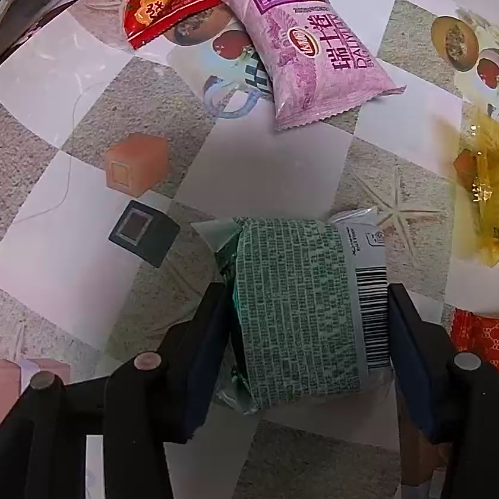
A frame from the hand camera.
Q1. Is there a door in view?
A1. No.

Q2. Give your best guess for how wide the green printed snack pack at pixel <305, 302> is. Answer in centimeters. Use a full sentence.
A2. To fit around the green printed snack pack at pixel <305, 302>, the fingers should spread 4.8 cm.

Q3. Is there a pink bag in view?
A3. Yes.

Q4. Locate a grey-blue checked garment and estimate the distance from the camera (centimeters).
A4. I don't see any grey-blue checked garment in this image.

